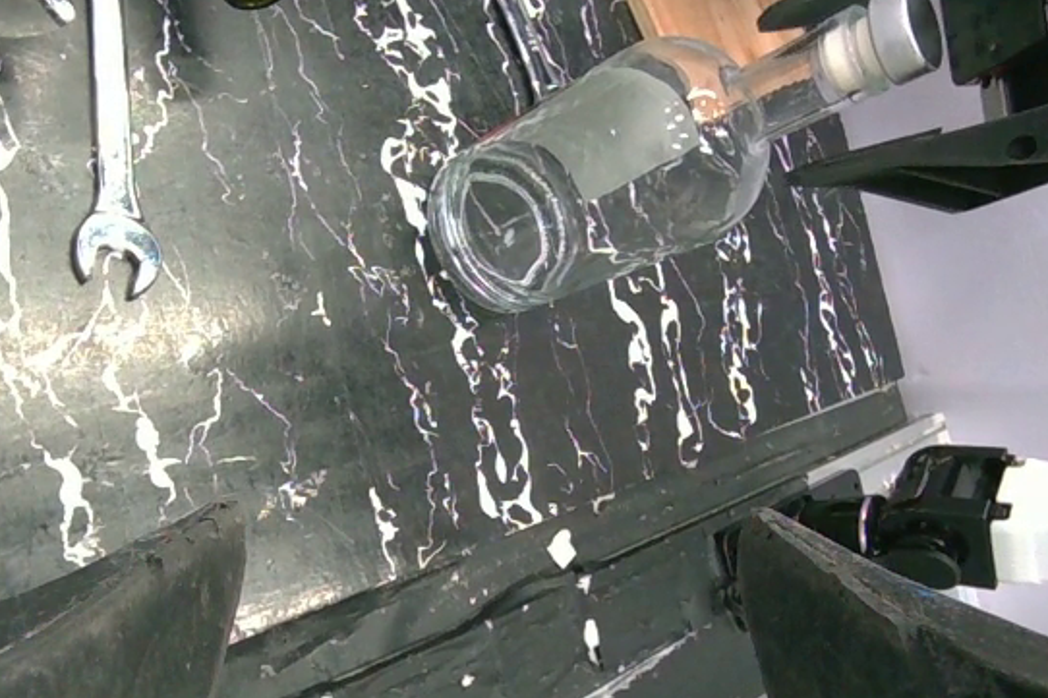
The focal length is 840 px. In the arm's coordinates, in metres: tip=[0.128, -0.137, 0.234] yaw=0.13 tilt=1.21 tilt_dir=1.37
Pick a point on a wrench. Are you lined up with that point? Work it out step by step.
Wrench: pixel (115, 236)
Where the gripper would land if lowered straight down: (109, 565)
Offset right in the picture ≈ -0.011 m
Offset up in the picture ≈ 0.130 m
Picture right, in the arm's axes = (cos(yaw), sin(yaw)) = (cos(0.13), sin(0.13)) = (0.992, 0.130)
Picture up, in the arm's axes = (-sin(yaw), cos(yaw)) = (-0.130, 0.992)
Move = offset right · picture right + offset up · picture up = -0.011 · (0.992, 0.130) + 0.130 · (-0.130, 0.992) = (-0.028, 0.128) m
Target = tip + move = (0.128, -0.137) + (-0.028, 0.128) = (0.100, -0.009) m
Length of the move = √((-0.028)² + 0.128²) = 0.131 m
Lined up (within 0.02 m)? 0.131 ≥ 0.02, so no
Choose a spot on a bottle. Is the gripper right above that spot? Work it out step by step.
Bottle: pixel (615, 178)
Where the gripper would land if lowered straight down: (109, 565)
Offset right in the picture ≈ 0.156 m
Offset up in the picture ≈ 0.165 m
Picture right, in the arm's axes = (cos(yaw), sin(yaw)) = (cos(0.13), sin(0.13)) = (0.992, 0.130)
Picture up, in the arm's axes = (-sin(yaw), cos(yaw)) = (-0.130, 0.992)
Move = offset right · picture right + offset up · picture up = 0.156 · (0.992, 0.130) + 0.165 · (-0.130, 0.992) = (0.133, 0.184) m
Target = tip + move = (0.128, -0.137) + (0.133, 0.184) = (0.261, 0.047) m
Length of the move = √(0.133² + 0.184²) = 0.227 m
Lined up (within 0.02 m)? 0.227 ≥ 0.02, so no
